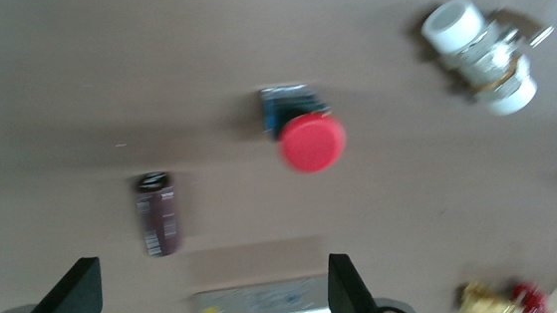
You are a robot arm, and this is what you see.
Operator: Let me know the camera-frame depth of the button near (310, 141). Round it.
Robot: That's 24 centimeters.
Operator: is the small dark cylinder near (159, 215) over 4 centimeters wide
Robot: No.
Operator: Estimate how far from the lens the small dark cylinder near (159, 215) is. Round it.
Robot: Depth: 30 centimeters.
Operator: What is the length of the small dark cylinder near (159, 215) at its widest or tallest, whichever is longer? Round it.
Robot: Estimated 7 centimeters.
